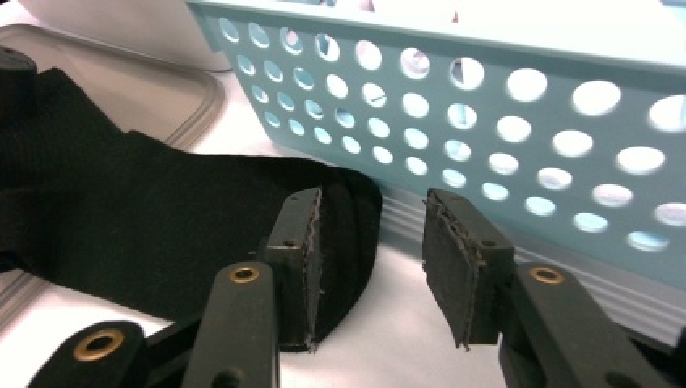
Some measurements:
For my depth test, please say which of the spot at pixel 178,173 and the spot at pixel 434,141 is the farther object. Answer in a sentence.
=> It would be the spot at pixel 178,173.
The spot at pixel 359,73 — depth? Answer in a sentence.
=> It's about 4.5 in away.
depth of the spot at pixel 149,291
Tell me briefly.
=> Estimated at 5.6 in.
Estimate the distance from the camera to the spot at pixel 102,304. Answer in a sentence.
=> The camera is 5.8 in from the spot at pixel 102,304.
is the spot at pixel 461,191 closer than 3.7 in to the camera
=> No
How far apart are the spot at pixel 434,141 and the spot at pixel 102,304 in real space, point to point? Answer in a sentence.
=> It's about 5.9 in.
